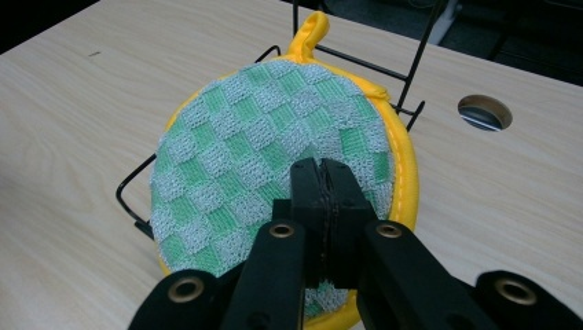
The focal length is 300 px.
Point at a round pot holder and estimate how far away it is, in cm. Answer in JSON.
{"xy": [290, 110], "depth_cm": 12.9}
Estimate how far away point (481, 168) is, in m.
0.258
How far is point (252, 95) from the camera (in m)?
0.139
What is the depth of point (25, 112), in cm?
32.7
